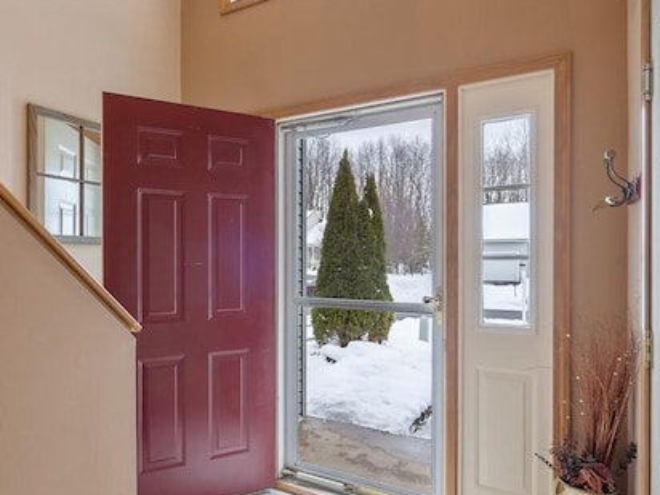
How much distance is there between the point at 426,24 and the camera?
2.36 meters

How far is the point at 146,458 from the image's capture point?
2.22m

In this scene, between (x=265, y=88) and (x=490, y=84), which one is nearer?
(x=490, y=84)

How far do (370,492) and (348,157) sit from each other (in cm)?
186

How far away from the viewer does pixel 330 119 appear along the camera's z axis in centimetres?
268

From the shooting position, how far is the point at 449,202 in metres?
2.27

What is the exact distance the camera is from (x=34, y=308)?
91 centimetres

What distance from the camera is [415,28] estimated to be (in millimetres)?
2385

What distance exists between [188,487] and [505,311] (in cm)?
180

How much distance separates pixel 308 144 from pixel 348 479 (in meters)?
1.95

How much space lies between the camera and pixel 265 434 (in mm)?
2632

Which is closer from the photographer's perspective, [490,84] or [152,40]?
[490,84]

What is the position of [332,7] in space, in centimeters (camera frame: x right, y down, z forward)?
(0, -128, 259)

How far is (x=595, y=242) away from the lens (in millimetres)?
2022

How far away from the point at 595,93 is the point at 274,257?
1.65 meters

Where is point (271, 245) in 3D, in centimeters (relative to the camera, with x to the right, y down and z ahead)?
(-35, -1, 270)

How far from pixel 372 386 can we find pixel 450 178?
1233 mm

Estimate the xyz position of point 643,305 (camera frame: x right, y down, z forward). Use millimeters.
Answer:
(971, 186, 1624)

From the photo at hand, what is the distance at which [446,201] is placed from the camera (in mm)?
2282

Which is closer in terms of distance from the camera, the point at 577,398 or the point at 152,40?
the point at 577,398

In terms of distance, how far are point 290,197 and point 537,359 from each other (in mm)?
1526
